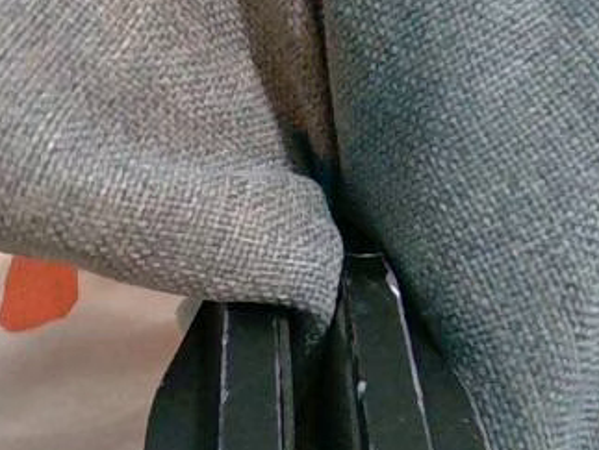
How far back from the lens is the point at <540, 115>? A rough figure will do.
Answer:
0.08 metres.
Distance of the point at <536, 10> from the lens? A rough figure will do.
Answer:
0.08 metres.
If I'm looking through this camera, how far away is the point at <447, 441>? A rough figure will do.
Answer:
0.07 metres.
